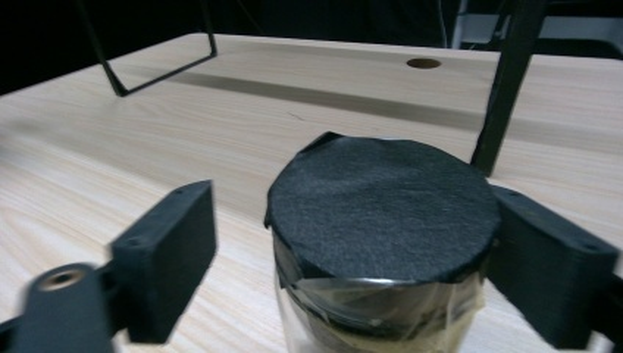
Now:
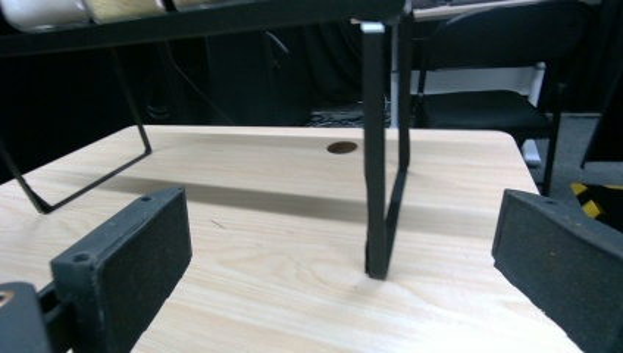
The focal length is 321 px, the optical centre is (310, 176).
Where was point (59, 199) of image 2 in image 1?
[132, 86]
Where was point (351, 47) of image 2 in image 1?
out of view
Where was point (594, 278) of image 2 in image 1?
on the gripper
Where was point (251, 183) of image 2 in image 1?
[327, 86]
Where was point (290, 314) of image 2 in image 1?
hidden
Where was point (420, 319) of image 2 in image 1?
hidden
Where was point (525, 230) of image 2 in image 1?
on the gripper
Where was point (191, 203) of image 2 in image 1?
[266, 99]
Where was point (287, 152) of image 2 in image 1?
[362, 63]
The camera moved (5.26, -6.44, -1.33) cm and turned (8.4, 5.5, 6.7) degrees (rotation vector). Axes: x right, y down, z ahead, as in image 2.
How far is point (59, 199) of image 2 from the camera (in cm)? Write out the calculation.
Match in image 1: (132, 86)
Lens distortion: small
With the camera's turn undone = (132, 86) rotated by (-8.4, -5.5, -6.7) degrees = (88, 155)
Disparity in y = 155 - 199 = -44 px
Pixels from centre = 155 - 176 = -21 px
Depth = (focal length * move down - pixels from centre * move ahead) / disparity = (321 * (-6.44) - (-21) * (-1.33)) / (-44) = (-2067.24 - 27.93) / (-44) = -2095.17 / (-44) = 47.6 cm
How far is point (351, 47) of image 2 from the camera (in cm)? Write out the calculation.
Match in image 1: out of view, so can't triangulate
Depth ≈ 221.9 cm
